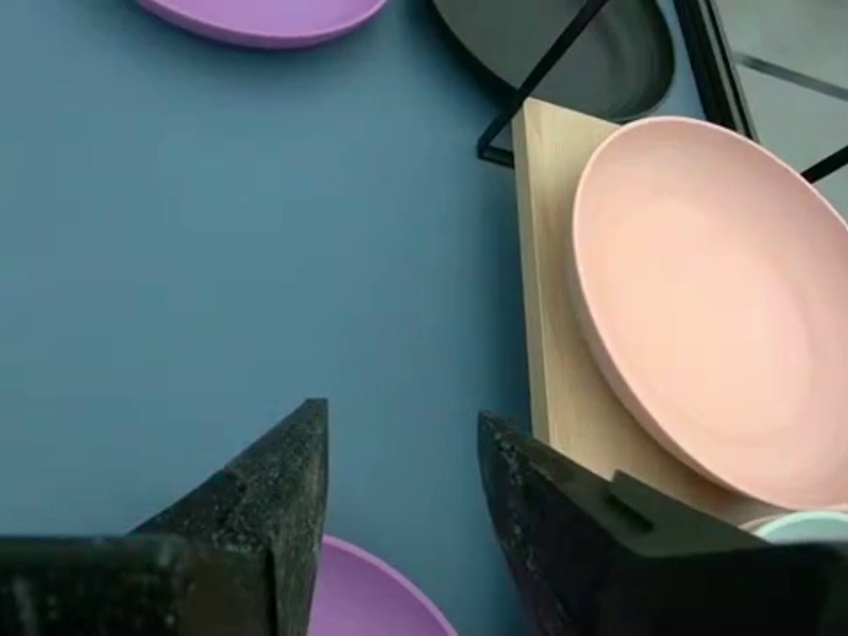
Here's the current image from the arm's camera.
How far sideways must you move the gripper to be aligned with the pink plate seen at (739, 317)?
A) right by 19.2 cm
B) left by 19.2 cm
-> A
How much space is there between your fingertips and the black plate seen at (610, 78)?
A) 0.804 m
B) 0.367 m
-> B
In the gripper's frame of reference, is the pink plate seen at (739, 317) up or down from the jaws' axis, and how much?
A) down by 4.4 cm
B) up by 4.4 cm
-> A
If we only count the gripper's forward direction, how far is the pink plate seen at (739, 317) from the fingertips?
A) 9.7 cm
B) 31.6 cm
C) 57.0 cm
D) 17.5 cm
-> D
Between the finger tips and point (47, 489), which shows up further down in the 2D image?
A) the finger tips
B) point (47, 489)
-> B
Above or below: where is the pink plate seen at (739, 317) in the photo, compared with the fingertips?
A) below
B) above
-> B
